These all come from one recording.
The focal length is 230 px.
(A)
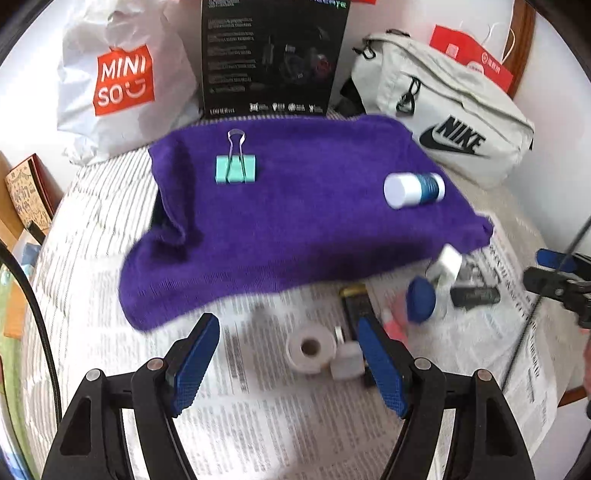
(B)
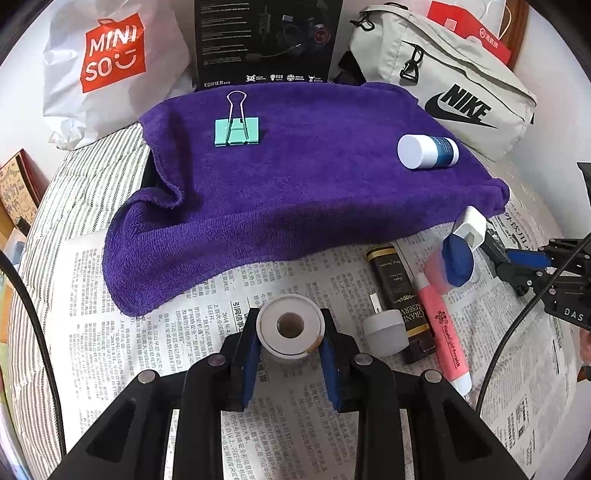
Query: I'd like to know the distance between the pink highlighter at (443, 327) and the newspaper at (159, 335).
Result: 170 mm
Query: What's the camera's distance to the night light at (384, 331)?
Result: 108 mm
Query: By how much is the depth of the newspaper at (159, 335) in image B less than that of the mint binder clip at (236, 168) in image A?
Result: 121 mm
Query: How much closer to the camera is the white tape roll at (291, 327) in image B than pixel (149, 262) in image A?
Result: 30 mm
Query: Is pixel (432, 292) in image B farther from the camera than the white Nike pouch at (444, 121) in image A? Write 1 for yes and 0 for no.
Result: 0
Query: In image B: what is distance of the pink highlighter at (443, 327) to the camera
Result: 116 mm
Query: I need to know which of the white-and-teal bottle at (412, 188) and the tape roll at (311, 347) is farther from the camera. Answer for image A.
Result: the white-and-teal bottle
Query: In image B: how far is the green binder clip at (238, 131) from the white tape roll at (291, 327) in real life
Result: 179 mm
